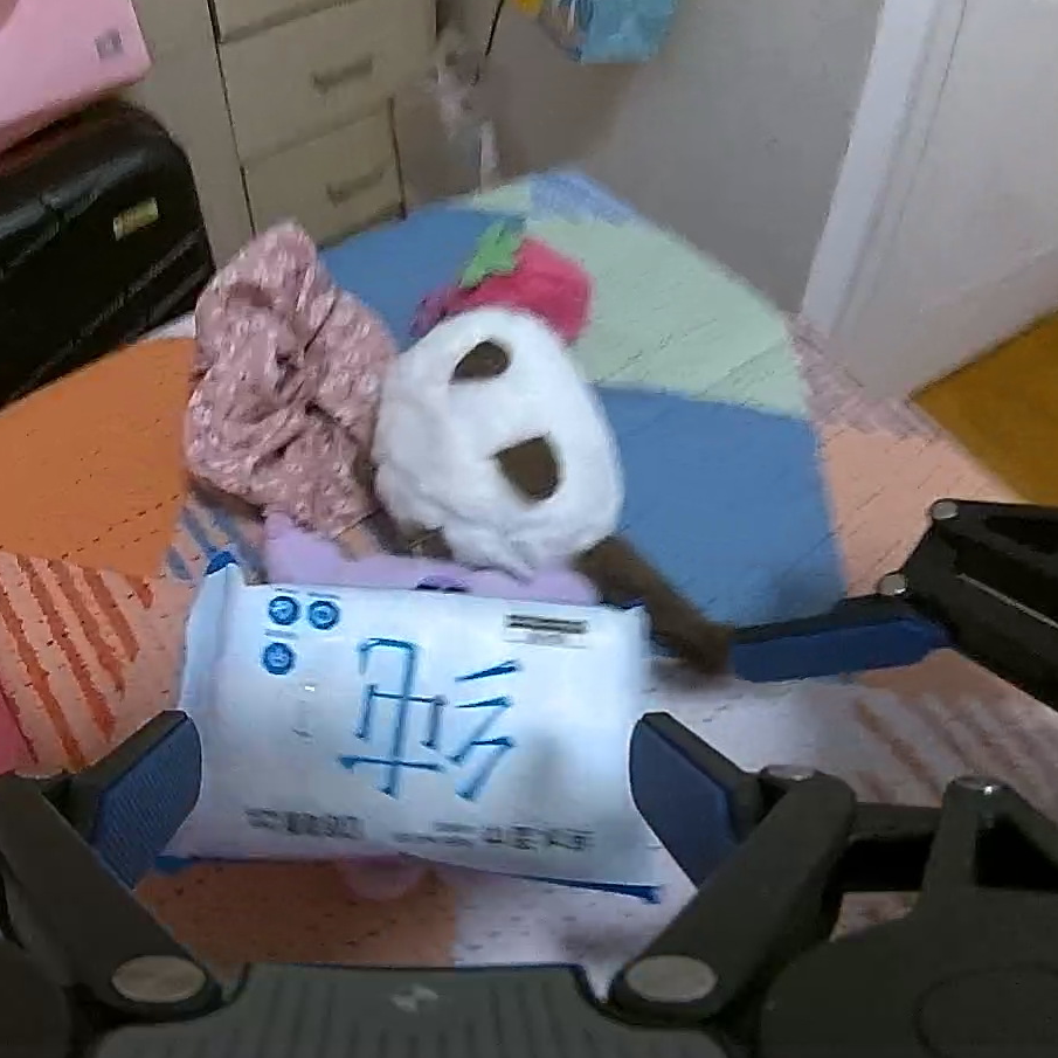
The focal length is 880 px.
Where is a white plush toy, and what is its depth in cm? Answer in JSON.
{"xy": [492, 442], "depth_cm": 24.6}
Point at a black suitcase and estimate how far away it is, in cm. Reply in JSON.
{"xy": [25, 268], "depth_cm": 72.3}
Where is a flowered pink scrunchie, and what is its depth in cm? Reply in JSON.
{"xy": [291, 362], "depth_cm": 30.5}
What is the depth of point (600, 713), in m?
0.208
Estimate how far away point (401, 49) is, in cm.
109.8
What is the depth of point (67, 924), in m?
0.068
